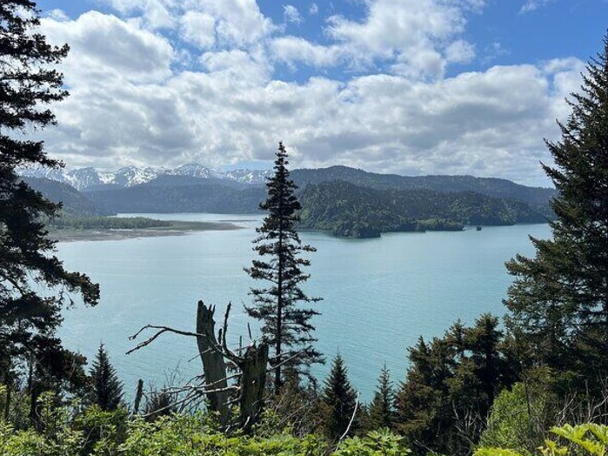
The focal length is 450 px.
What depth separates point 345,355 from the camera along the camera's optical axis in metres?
34.4

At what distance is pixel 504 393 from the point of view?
1709 cm

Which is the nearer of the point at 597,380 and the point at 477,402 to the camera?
the point at 597,380

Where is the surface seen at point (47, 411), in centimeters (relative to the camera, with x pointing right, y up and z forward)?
(-227, -162, 400)

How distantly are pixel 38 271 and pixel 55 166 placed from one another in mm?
2553

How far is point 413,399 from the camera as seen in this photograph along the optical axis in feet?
75.2

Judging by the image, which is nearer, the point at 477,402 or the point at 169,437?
the point at 169,437

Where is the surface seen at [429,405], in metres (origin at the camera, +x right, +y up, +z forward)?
(5.79, -8.20, 21.26)

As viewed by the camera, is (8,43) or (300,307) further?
(300,307)

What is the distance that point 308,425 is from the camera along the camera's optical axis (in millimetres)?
6982

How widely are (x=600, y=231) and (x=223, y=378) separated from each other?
41.1 feet

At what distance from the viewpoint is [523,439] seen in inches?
229

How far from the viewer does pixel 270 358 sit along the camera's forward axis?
16.0 feet

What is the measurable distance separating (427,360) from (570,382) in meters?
10.4

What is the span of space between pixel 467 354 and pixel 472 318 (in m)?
8.84

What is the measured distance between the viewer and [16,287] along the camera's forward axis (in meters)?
10.1

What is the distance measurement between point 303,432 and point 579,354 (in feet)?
34.8

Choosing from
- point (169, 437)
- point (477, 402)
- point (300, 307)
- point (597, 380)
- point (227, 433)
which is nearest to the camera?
point (169, 437)

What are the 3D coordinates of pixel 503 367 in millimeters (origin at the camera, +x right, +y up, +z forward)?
(9002, -6314, 20815)

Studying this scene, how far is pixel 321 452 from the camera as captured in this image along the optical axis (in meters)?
3.77

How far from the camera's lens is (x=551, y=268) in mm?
13506

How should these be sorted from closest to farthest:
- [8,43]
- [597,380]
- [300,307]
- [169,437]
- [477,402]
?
[169,437] < [8,43] < [597,380] < [477,402] < [300,307]

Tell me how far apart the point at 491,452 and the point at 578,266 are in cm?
1347
